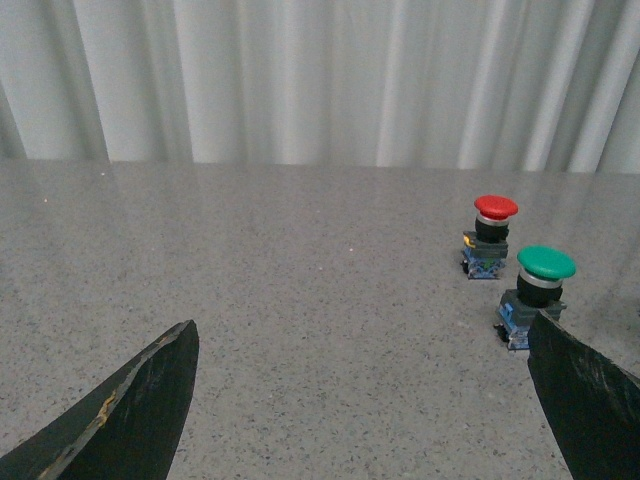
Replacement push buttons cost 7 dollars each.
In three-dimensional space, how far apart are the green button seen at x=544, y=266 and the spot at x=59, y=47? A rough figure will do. 75 centimetres.
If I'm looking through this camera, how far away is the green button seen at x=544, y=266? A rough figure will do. 28 centimetres.
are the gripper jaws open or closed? open
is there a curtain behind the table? Yes, a pale curtain hangs behind it.
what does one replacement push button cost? 7 dollars
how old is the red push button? can't tell from the photo
